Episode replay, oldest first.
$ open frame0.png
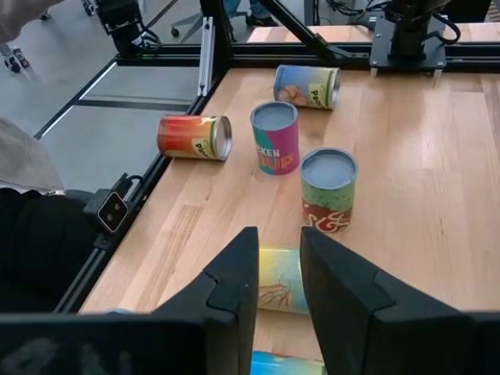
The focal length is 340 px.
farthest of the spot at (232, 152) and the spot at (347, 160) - the spot at (232, 152)
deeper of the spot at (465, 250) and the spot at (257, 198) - the spot at (257, 198)
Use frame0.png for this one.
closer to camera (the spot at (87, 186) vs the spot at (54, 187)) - the spot at (54, 187)
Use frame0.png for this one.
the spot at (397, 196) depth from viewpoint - 44 cm
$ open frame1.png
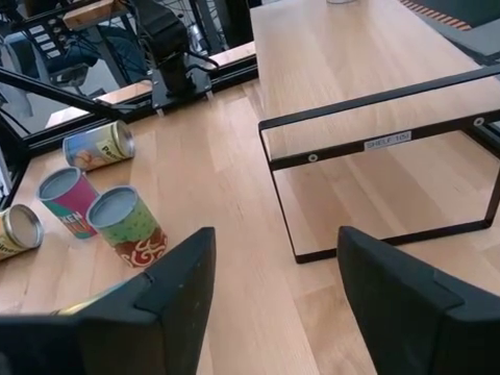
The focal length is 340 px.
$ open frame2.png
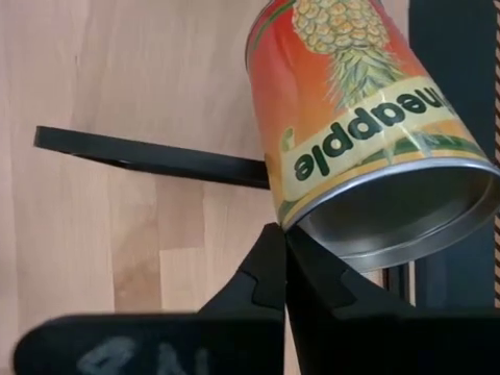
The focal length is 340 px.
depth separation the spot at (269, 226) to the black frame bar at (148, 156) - 7 cm
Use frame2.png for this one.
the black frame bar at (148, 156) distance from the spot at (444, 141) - 13 cm
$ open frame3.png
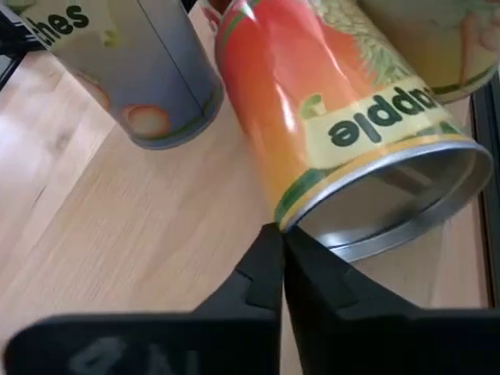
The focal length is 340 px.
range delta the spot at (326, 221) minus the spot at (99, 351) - 10 cm
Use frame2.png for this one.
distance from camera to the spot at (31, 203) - 34 cm
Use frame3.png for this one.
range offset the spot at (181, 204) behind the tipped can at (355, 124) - 8 cm
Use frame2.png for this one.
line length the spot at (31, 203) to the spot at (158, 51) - 20 cm
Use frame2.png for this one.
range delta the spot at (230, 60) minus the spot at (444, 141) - 26 cm
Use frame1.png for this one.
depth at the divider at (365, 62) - 34 cm
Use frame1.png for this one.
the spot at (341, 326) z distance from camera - 32 cm
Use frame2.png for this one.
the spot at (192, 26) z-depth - 35 cm
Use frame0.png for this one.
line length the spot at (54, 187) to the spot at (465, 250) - 79 cm
